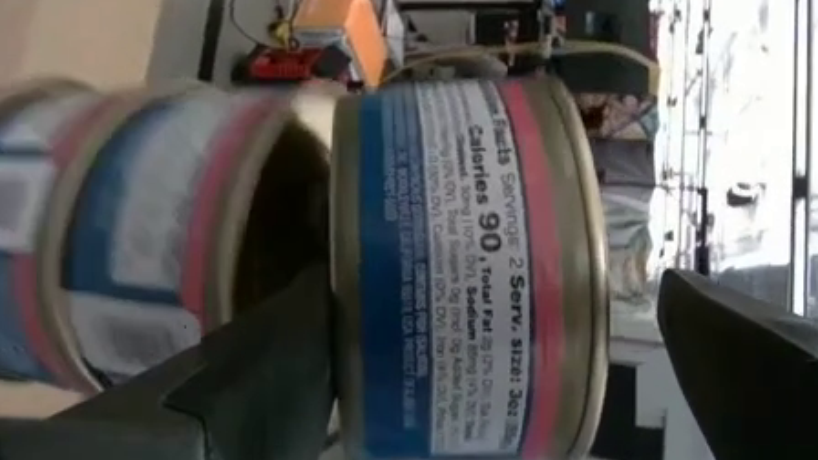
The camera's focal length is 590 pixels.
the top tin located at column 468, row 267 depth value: 92 millimeters
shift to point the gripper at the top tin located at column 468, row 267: left: 9 millimeters, up: 13 millimeters
